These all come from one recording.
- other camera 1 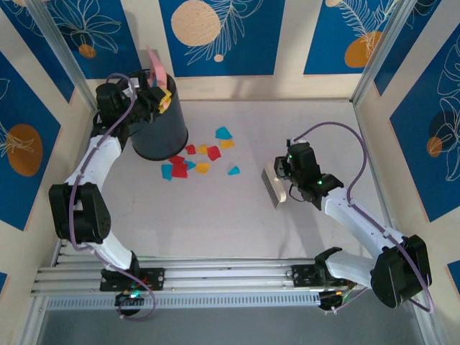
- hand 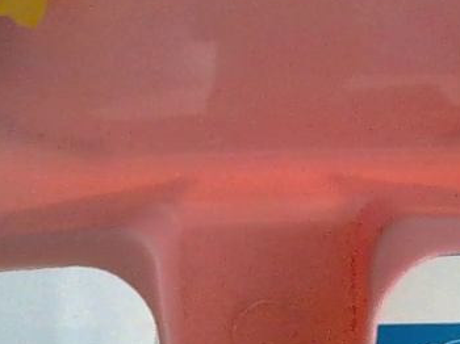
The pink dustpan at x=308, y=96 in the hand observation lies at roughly 8.6 centimeters from the camera.
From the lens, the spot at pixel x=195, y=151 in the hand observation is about 8.6 centimeters away.
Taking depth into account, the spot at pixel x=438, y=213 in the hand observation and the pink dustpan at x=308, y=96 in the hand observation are 3.4 centimeters apart.
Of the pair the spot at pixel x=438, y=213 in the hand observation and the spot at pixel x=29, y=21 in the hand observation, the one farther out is the spot at pixel x=29, y=21 in the hand observation.
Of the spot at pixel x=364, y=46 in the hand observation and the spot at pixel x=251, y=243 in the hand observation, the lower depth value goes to the spot at pixel x=251, y=243 in the hand observation.
